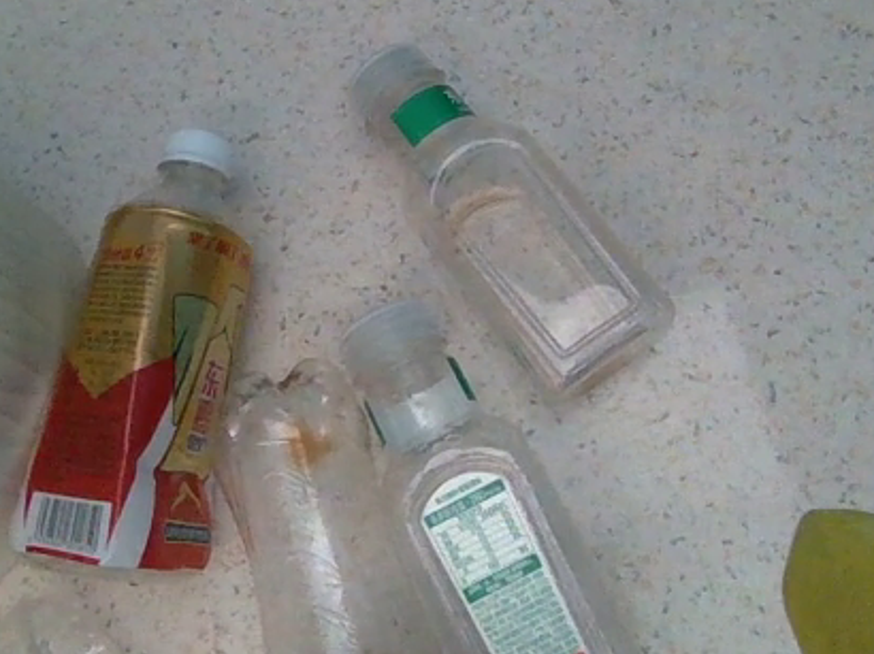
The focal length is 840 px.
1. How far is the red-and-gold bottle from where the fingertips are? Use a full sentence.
Right now, the red-and-gold bottle is 8.9in from the gripper tips.
